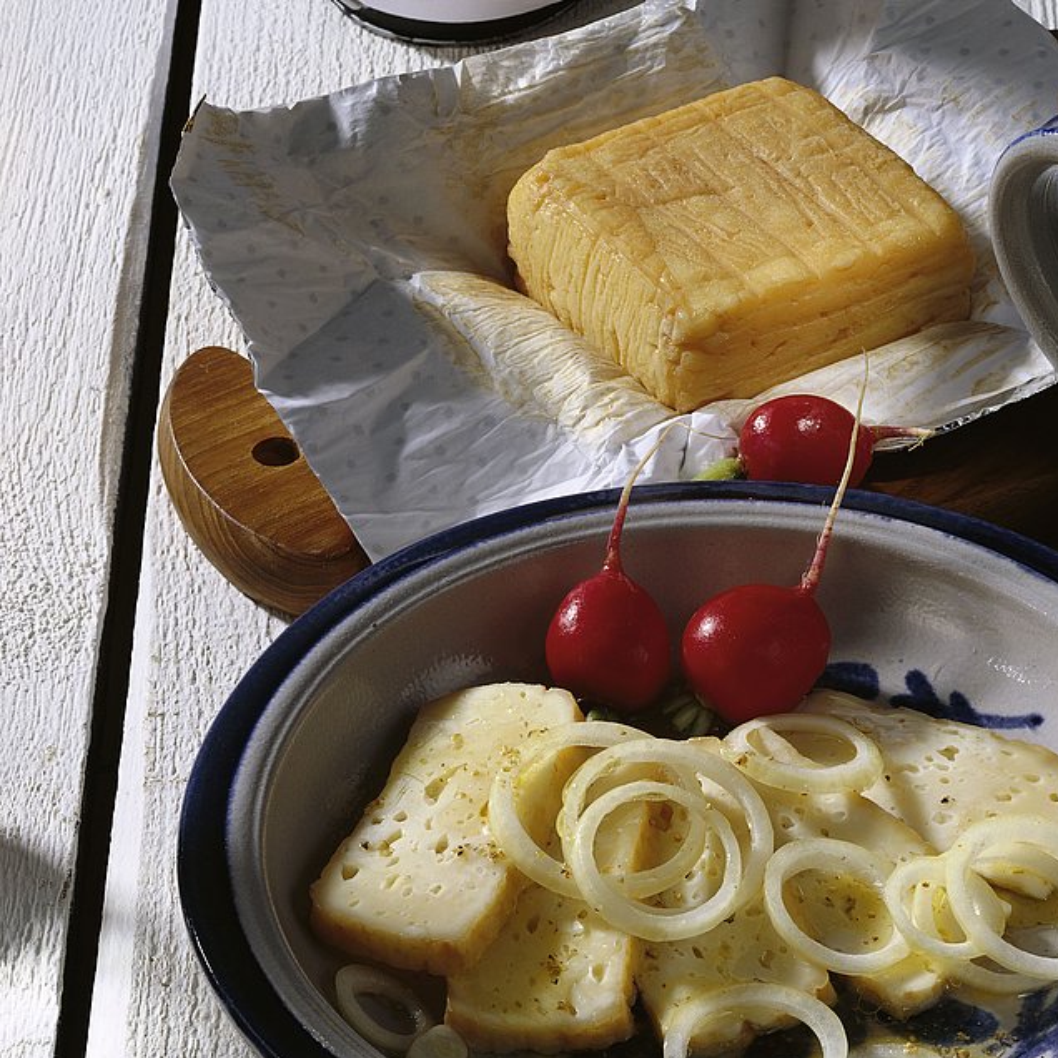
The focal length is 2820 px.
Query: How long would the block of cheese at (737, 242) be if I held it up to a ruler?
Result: 12.3 cm.
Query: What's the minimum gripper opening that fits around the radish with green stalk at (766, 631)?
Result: 2.9 cm.
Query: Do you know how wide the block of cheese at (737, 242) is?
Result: 8.4 cm.
